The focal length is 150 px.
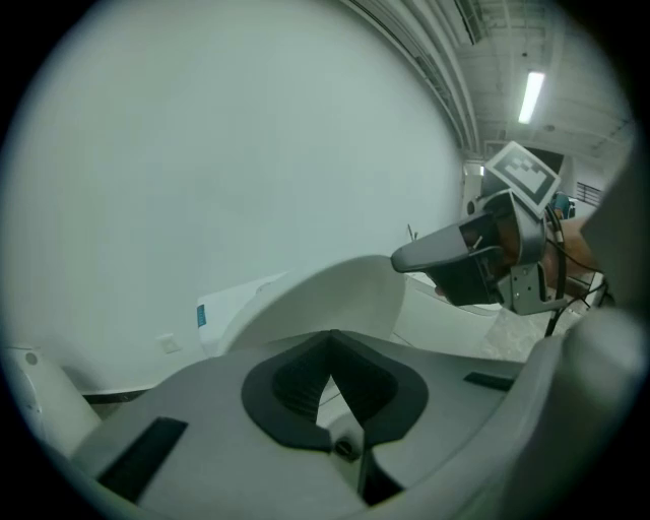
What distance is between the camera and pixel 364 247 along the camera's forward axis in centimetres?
102.3

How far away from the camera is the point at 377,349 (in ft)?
0.25

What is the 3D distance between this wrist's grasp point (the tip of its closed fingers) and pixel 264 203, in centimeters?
57.7

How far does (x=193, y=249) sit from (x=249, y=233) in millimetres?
212

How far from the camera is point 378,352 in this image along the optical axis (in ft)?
0.24

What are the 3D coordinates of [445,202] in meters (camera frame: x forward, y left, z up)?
(2.056, -1.936, 0.911)

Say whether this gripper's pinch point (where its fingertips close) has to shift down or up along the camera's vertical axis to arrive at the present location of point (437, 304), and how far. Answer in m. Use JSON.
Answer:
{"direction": "down", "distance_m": 0.197}

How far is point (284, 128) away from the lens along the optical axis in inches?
19.72

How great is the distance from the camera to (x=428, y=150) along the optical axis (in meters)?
1.32

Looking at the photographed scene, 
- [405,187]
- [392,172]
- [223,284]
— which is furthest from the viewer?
[405,187]

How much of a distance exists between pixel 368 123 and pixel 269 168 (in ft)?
2.33

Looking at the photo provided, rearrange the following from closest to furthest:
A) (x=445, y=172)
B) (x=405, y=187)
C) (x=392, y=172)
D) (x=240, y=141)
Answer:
1. (x=240, y=141)
2. (x=392, y=172)
3. (x=405, y=187)
4. (x=445, y=172)

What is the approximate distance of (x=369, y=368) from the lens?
0.07m

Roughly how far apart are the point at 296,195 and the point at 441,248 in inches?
24.63

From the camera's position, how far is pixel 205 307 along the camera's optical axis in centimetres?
25.6

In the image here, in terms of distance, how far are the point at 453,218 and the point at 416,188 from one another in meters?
2.38

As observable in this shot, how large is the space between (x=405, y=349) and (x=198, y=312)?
0.34 meters

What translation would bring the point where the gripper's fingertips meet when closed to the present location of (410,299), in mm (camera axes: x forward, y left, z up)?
(745, -508, -195)

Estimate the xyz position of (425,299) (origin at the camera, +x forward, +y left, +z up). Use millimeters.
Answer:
(774, -562, -232)

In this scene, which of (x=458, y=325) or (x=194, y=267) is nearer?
(x=194, y=267)

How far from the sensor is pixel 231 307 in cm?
26.6

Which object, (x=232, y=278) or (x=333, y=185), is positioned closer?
(x=232, y=278)

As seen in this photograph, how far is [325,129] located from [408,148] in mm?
937

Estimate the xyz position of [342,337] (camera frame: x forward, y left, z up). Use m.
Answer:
(0.094, -0.011, -0.052)

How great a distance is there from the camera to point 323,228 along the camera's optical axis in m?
0.77

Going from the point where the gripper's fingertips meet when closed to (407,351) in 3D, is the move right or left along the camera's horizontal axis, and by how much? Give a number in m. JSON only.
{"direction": "right", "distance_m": 0.036}

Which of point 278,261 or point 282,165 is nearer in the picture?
point 282,165
